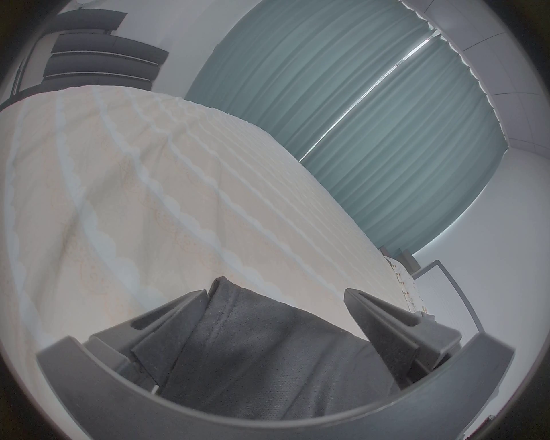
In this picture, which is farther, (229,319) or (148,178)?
(148,178)

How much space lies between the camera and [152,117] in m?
0.192

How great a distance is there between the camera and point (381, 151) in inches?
43.36

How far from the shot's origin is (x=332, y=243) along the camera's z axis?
15.17 inches

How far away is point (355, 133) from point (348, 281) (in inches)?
52.74

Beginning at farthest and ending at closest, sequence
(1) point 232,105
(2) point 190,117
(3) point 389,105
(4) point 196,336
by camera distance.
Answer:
(1) point 232,105 → (3) point 389,105 → (2) point 190,117 → (4) point 196,336

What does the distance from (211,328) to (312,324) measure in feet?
0.336

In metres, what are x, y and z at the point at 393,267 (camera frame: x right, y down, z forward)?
(1.042, 0.413, 1.067)

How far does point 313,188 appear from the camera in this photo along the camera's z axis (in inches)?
29.33

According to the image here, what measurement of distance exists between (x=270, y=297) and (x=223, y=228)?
0.299ft

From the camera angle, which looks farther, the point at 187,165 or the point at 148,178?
the point at 187,165

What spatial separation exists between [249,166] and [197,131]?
0.467 feet

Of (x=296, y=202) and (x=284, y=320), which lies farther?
(x=296, y=202)

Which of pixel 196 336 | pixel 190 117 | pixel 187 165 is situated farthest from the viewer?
pixel 190 117

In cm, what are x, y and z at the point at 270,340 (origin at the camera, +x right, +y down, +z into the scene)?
(-0.3, 9.4, 9.9)

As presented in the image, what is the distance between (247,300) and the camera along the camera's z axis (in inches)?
4.44

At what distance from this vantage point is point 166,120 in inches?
8.52

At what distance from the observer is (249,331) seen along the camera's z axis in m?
0.094

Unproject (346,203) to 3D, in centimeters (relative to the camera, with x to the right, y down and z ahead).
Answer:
(70.6, -16.9, 137.4)

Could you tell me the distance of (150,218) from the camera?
0.109 metres

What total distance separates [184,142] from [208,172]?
8.2 centimetres

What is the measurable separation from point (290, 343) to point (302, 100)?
159.1cm

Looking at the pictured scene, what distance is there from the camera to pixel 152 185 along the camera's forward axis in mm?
129
